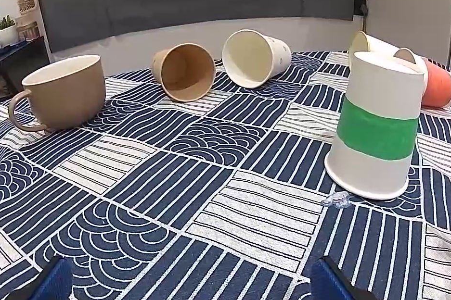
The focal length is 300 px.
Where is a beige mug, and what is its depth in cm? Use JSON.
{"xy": [63, 98], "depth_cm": 29.0}
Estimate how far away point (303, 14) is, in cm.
91.9
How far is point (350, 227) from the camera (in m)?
0.167
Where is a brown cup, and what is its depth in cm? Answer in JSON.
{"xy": [184, 79], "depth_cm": 36.9}
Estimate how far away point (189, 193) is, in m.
0.211
